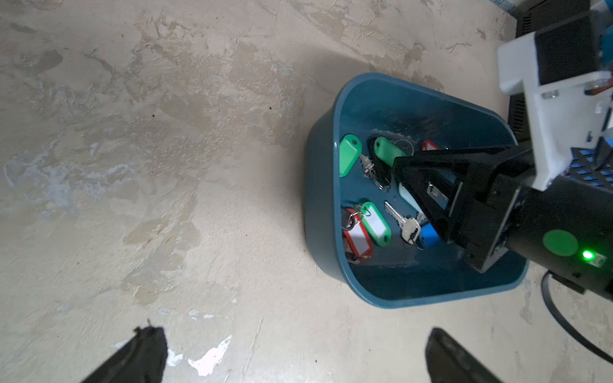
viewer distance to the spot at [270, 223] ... 0.23m
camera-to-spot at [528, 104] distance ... 0.17m
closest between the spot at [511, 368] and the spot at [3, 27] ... the spot at [3, 27]
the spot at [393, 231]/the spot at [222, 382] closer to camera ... the spot at [222, 382]
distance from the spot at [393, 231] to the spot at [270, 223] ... 0.13m
